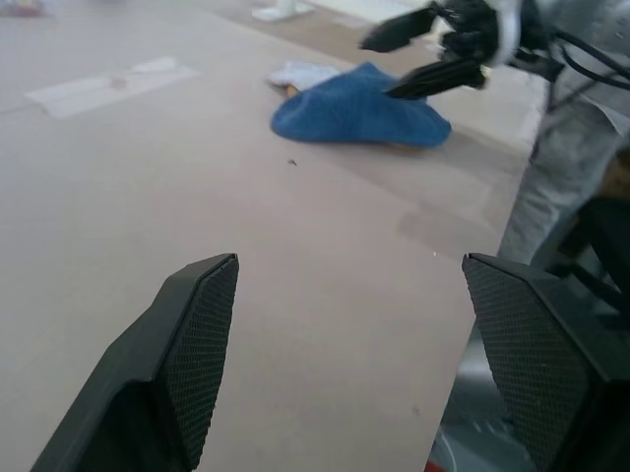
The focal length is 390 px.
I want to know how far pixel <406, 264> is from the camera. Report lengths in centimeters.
25.4 centimeters
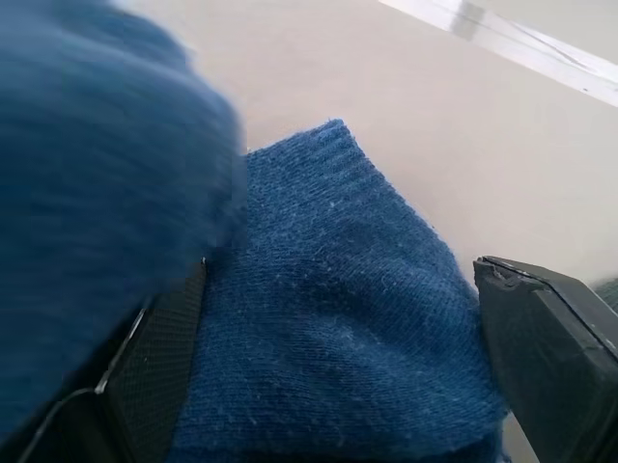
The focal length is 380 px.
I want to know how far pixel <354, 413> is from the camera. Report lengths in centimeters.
7.6 centimeters
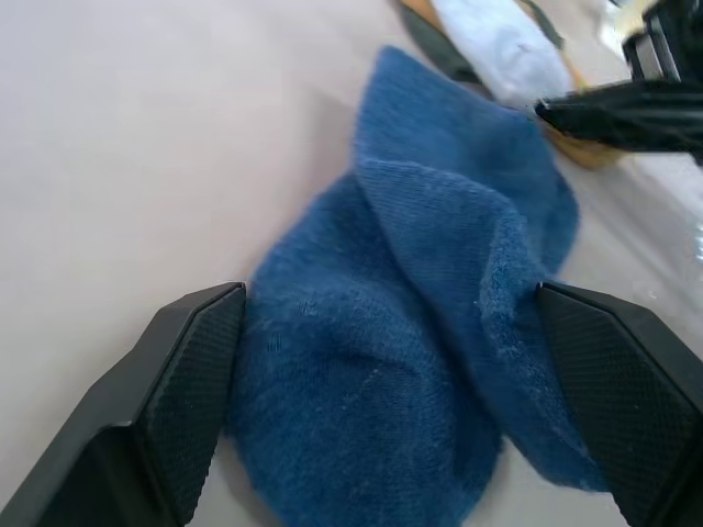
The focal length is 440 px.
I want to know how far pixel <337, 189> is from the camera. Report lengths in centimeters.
11.9 centimeters
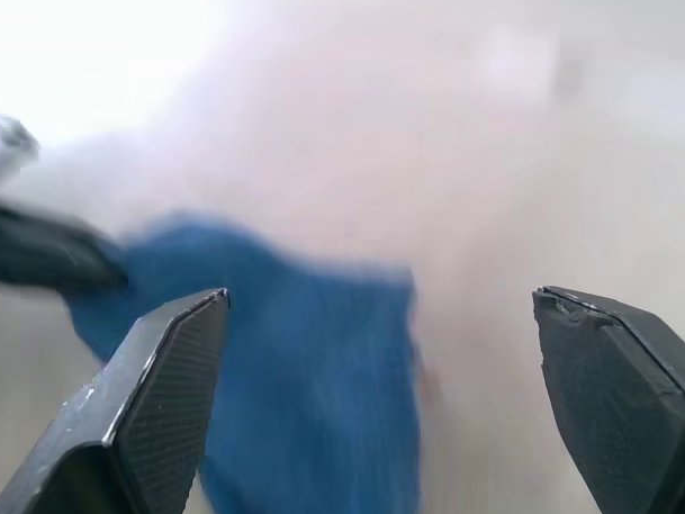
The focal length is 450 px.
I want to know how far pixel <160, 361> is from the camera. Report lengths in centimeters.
6.7 centimeters
